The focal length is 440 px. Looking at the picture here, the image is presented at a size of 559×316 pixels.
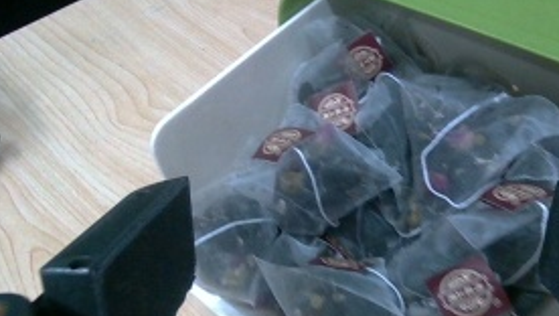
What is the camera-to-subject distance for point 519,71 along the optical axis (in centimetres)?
17.7

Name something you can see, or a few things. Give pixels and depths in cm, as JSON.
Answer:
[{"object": "white box", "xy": [229, 104], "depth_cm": 17.2}]

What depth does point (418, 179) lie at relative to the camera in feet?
0.489

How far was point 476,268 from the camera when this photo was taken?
0.132 meters

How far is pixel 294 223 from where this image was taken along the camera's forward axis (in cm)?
16.5

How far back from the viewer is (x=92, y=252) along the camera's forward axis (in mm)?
68

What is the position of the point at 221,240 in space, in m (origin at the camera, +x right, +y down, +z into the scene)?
(-0.020, 0.029, 0.158)

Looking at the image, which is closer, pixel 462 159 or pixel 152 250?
pixel 152 250

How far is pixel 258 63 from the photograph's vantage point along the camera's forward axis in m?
0.175

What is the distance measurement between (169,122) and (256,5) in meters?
0.297

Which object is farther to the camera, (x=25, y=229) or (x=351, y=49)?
(x=25, y=229)

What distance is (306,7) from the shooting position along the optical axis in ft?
0.609

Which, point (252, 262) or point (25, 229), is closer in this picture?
point (252, 262)

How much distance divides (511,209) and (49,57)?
401 mm

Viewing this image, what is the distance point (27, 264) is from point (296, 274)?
0.646 feet

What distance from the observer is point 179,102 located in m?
0.341

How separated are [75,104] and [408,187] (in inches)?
11.36

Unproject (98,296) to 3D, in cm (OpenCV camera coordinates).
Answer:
(-2.6, 2.0, 6.4)
